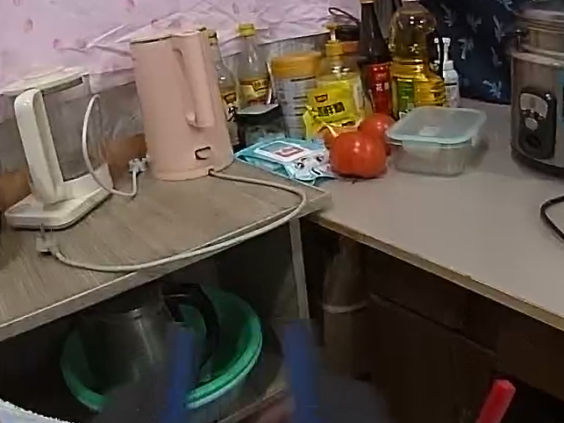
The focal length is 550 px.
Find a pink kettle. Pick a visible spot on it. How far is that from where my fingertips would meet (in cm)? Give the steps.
Where the fingertips would meet: pixel (243, 357), depth ~ 12.9 cm
Pink kettle: pixel (174, 66), depth ~ 83.0 cm
Forward = object depth - fingertip depth = 83.0 - 12.9 = 70.1 cm
Right of the fingertips ~ -10.3 cm
Down from the fingertips ~ -25.7 cm
Distance = sqrt(forward**2 + right**2 + down**2) = sqrt(70.1**2 + (-10.3)**2 + (-25.7)**2) = 75.4 cm
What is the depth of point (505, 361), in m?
0.656
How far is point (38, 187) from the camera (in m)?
0.772
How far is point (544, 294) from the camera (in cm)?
50.2
